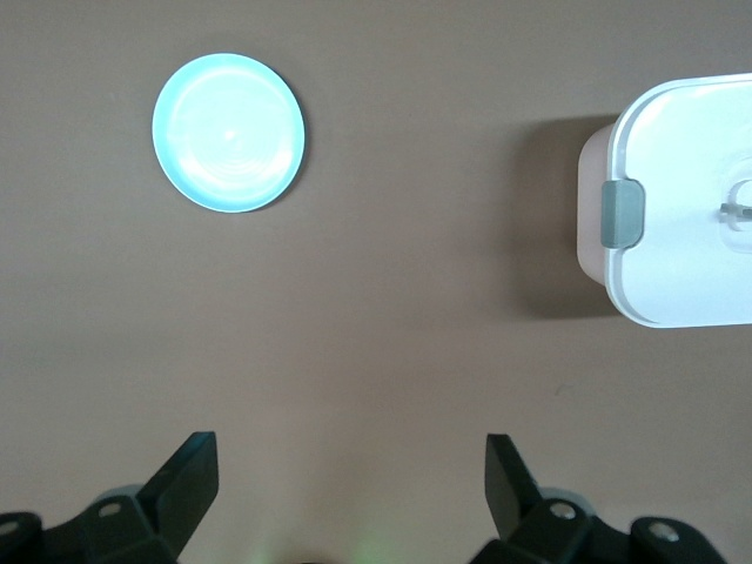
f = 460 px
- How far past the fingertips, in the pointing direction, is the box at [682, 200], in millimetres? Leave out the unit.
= 279
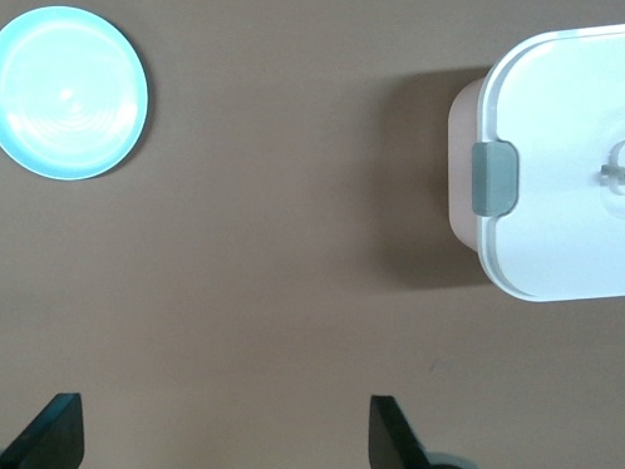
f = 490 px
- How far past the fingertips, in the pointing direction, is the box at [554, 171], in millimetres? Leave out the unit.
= 267
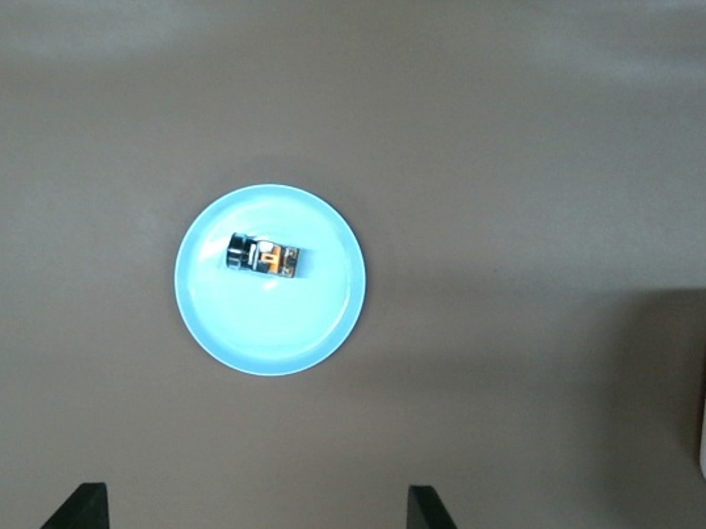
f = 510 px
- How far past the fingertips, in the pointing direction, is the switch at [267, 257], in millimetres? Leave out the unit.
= 322
